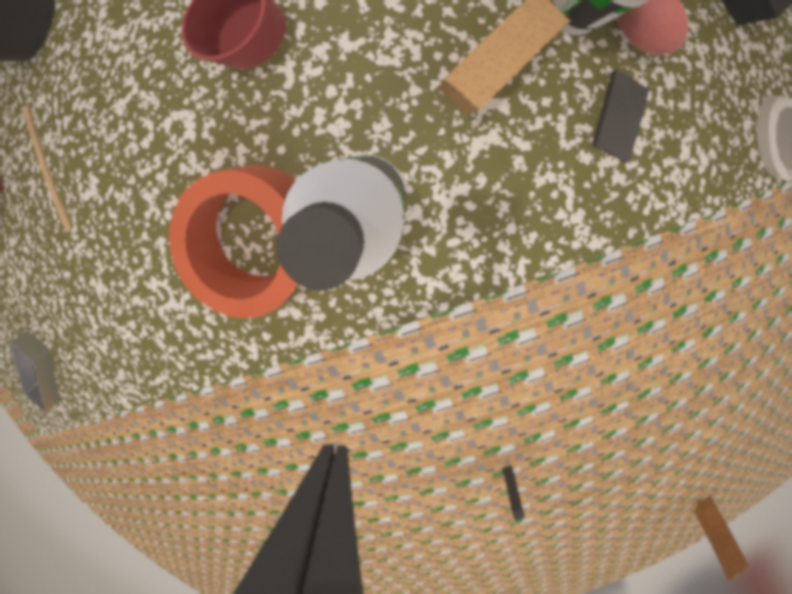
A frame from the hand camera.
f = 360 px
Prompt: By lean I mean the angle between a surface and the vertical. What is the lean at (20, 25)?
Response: 1°

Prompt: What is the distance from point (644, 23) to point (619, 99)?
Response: 6.5 centimeters

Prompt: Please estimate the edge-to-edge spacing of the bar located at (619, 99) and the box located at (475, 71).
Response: 5.8 centimeters

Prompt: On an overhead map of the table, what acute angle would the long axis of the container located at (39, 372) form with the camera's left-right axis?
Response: 63°

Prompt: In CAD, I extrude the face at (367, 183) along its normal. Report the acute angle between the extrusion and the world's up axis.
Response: 62°

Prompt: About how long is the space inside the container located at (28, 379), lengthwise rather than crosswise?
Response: 11.8 centimeters

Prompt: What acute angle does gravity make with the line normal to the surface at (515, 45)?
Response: 0°

